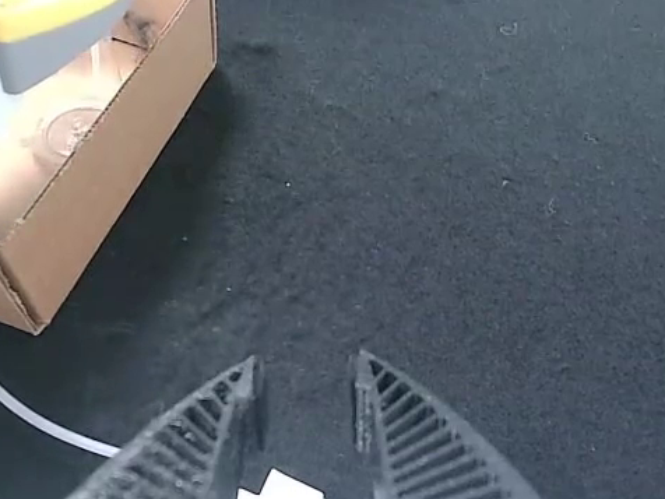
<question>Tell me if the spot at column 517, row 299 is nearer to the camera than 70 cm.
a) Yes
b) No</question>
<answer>a) Yes</answer>
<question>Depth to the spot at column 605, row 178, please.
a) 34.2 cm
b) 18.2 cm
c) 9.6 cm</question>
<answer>a) 34.2 cm</answer>
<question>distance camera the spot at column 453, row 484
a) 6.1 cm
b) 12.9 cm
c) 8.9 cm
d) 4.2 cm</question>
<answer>c) 8.9 cm</answer>
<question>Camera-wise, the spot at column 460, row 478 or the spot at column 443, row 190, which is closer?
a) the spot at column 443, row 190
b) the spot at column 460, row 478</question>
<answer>b) the spot at column 460, row 478</answer>
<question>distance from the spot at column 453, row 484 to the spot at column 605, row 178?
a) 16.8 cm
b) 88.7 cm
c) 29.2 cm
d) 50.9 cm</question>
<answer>c) 29.2 cm</answer>
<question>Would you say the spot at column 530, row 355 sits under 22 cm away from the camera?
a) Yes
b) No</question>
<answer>b) No</answer>
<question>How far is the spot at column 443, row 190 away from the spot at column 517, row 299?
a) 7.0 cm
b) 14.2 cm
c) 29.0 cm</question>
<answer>a) 7.0 cm</answer>
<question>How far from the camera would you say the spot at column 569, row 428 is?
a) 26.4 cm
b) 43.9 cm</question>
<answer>a) 26.4 cm</answer>
